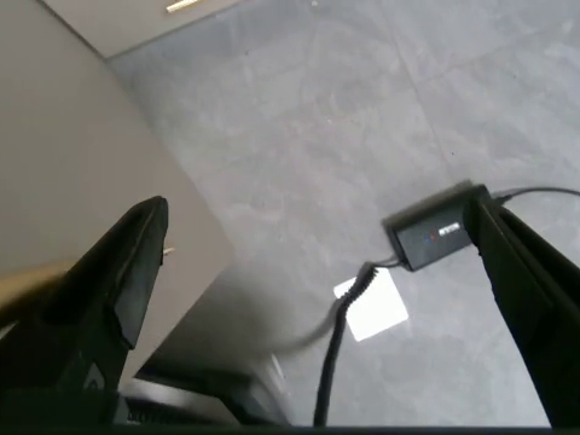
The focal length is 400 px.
**From the camera, how far is the surface at (x=257, y=94)?**
Approx. 78.8 cm.

**From the camera, how far is the surface at (x=338, y=251)?**
Approx. 81.5 cm.

**From the camera, how far is the surface at (x=274, y=256)?**
Approx. 80.5 cm.

**From the camera, how far is the surface at (x=486, y=361)?**
Approx. 83.9 cm.

**From the camera, how far is the surface at (x=341, y=293)?**
Approx. 82.0 cm.

